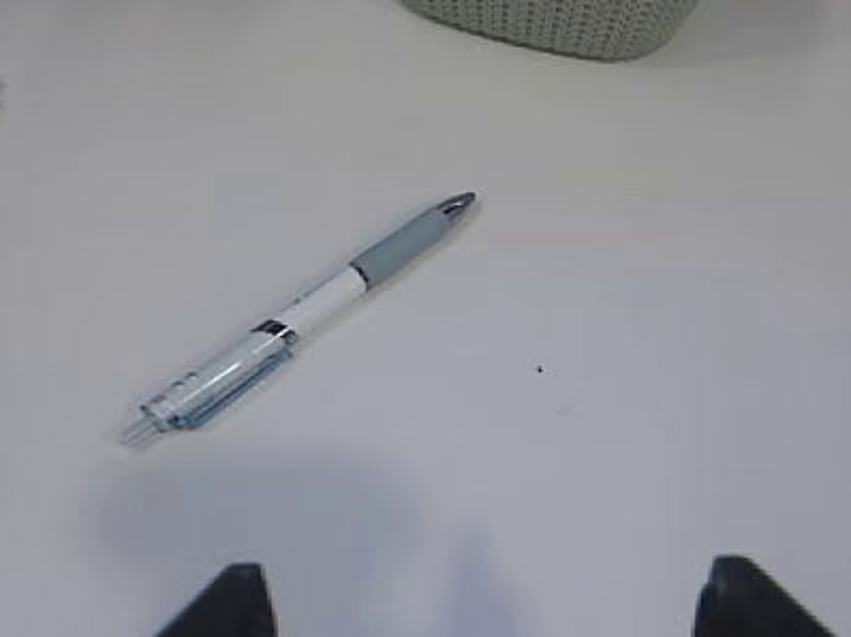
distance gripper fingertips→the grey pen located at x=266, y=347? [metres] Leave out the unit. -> 0.233
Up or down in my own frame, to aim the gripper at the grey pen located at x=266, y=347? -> down
